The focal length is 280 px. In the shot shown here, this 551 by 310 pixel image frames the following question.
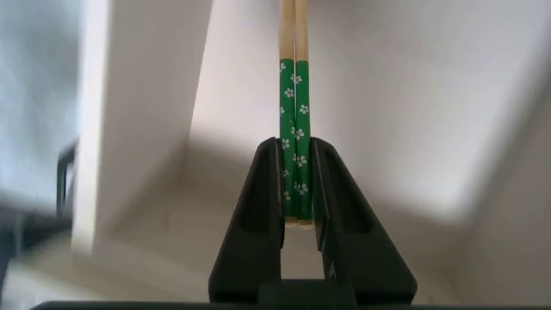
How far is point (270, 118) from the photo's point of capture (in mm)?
290

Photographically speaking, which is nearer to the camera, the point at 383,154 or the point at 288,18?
the point at 288,18

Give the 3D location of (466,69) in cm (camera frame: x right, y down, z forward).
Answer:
(16.2, -7.2, 23.6)

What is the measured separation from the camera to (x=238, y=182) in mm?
321

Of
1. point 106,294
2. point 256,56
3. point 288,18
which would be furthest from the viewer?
point 256,56

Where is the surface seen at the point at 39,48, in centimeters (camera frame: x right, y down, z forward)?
(-60.4, -27.3, 71.7)

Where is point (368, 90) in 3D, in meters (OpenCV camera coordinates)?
(0.087, -0.059, 0.260)

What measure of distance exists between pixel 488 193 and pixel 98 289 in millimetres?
339

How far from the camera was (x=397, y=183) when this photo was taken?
0.288 metres

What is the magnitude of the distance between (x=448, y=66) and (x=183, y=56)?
229 mm

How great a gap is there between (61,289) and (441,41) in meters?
0.346

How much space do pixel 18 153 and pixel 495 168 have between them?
3.754ft

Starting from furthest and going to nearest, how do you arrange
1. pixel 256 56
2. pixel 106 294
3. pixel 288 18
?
pixel 256 56 → pixel 106 294 → pixel 288 18

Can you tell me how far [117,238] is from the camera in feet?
0.764

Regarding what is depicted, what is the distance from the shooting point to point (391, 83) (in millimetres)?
253

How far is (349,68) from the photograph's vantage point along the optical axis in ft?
0.842

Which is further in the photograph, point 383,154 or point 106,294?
point 383,154

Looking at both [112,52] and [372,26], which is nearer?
[112,52]

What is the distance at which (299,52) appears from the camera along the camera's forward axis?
0.431ft

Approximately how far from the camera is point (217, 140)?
1.028 ft

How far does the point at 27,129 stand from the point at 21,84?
12.8 cm

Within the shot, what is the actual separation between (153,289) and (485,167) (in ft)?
0.997

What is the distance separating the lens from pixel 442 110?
25.2 centimetres
